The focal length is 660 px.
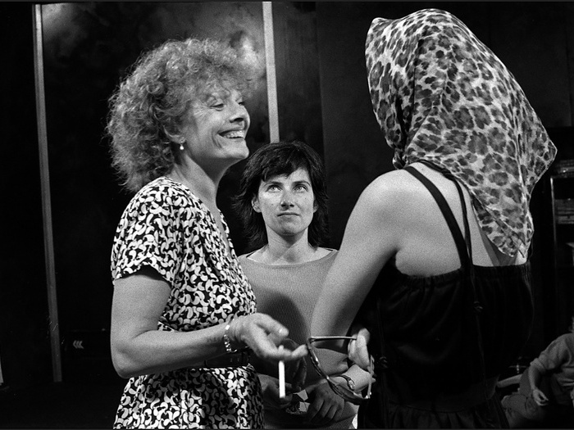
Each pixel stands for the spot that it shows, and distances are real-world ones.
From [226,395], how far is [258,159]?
0.95 m

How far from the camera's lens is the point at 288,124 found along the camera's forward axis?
4.53m

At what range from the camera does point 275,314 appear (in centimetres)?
201

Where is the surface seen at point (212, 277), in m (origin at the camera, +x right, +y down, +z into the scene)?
(-0.15, 0.13, 1.34)

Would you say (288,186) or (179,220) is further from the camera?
(288,186)

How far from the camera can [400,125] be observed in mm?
1297

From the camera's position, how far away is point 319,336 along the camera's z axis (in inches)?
49.9

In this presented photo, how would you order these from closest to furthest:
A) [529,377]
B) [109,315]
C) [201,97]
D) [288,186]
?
[201,97]
[288,186]
[529,377]
[109,315]

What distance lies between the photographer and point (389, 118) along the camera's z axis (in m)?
1.29

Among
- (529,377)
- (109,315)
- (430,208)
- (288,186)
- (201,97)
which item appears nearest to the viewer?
(430,208)

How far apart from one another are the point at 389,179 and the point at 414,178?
5cm

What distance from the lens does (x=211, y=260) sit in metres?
1.36

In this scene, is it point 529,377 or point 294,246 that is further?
point 529,377

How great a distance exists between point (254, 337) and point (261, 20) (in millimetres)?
3811

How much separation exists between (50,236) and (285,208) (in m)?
3.40

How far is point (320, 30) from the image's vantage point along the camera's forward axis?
4426 mm

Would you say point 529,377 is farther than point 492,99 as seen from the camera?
Yes

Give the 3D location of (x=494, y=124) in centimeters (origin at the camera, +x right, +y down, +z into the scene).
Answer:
(38, -17, 122)

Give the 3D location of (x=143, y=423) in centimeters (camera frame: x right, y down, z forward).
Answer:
(-28, 41, 130)

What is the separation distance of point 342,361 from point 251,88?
0.89 meters

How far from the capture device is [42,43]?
4875 mm

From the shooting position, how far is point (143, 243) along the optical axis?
124cm

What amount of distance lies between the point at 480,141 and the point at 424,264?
25cm
